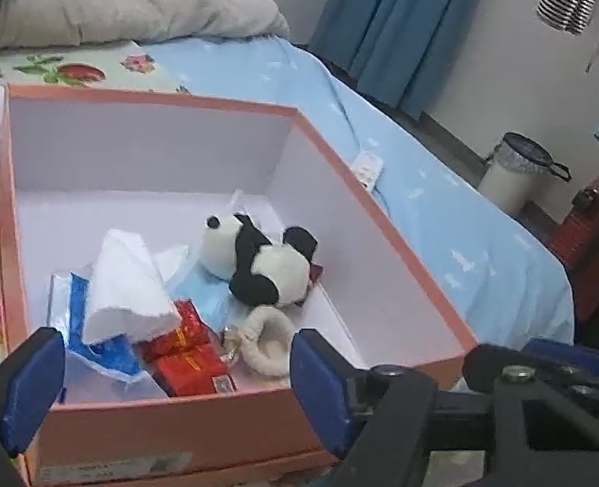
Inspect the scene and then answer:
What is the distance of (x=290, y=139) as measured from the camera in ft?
2.069

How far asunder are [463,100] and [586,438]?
259.7 cm

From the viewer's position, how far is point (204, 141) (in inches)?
23.54

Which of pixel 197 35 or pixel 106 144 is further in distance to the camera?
pixel 197 35

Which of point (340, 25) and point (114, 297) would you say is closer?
point (114, 297)

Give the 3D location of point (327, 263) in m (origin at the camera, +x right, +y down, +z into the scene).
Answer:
(0.028, 0.020, 0.584)

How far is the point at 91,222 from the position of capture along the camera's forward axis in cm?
54.2

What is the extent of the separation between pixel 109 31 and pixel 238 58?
244 millimetres

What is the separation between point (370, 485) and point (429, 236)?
70.8 centimetres

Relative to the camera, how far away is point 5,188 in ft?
1.273

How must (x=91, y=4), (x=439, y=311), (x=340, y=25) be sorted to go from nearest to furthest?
(x=439, y=311)
(x=91, y=4)
(x=340, y=25)

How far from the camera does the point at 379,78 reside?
8.300ft

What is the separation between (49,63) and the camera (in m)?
0.755

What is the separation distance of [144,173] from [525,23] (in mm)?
2125

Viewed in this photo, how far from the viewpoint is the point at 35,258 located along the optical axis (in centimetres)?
47.8

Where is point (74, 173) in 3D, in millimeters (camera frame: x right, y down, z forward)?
(-223, -69, 552)

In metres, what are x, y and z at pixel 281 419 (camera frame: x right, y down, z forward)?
(-0.008, 0.106, 0.344)

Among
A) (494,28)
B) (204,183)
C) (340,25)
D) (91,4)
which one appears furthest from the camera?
(340,25)

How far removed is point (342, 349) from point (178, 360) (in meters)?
0.176

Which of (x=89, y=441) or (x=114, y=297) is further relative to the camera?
(x=114, y=297)

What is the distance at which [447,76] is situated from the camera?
251.9cm

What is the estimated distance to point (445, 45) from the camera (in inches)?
93.97

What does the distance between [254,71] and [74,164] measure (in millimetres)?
497
